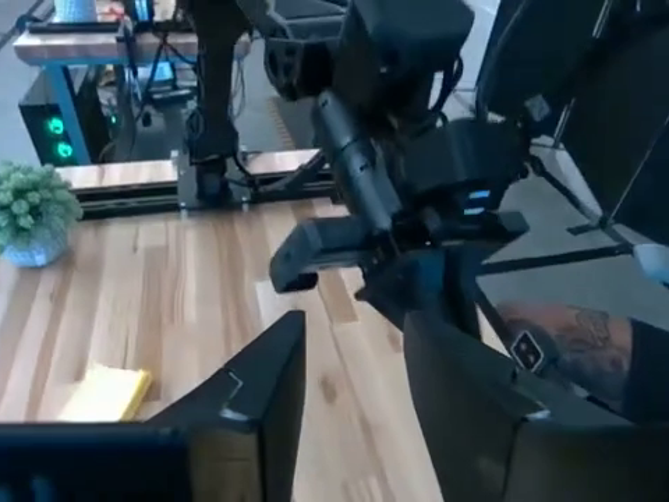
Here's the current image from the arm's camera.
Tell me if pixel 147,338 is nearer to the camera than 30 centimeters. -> no
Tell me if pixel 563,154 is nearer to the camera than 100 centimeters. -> no
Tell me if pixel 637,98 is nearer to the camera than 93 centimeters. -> no
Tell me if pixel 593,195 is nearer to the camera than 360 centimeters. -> yes
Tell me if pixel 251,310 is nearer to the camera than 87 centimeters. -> yes
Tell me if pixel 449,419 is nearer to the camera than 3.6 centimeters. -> no
